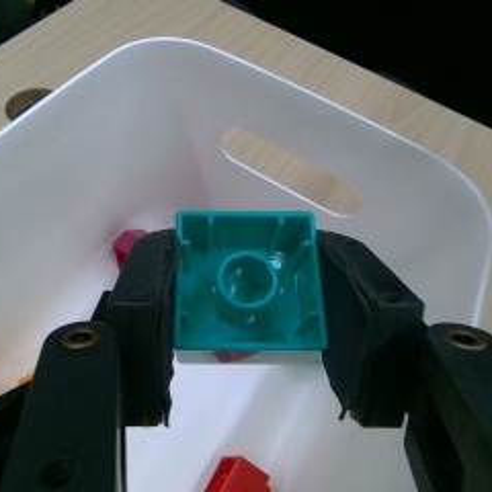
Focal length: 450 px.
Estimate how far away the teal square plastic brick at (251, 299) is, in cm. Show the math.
Physical size ≈ 2.7 cm
Edges: (251, 212), (251, 351)
Apparent size = 351 − 212 = 139 px
Distance from the camera = focal length × physical size ÷ apparent size = 450 × 2.7 ÷ 139 = 8.7 cm
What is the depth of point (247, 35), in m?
0.47
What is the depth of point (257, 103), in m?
0.22
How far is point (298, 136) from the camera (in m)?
0.22
